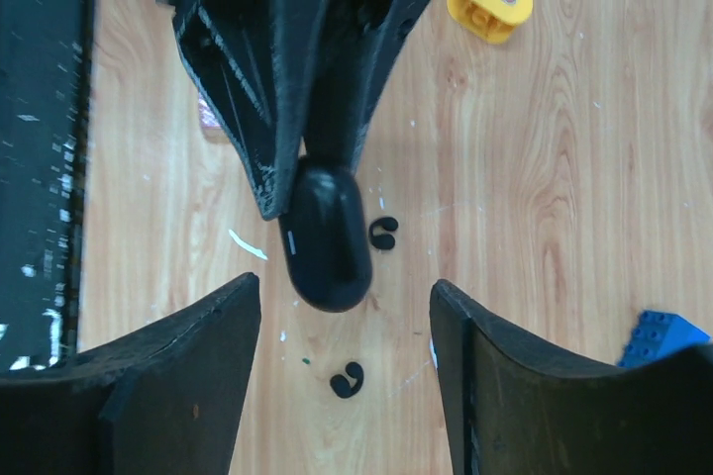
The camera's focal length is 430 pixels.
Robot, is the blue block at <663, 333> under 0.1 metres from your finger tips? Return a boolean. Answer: false
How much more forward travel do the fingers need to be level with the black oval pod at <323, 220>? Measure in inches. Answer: To be level with the black oval pod at <323, 220>, the gripper must still advance 1.0 inches.
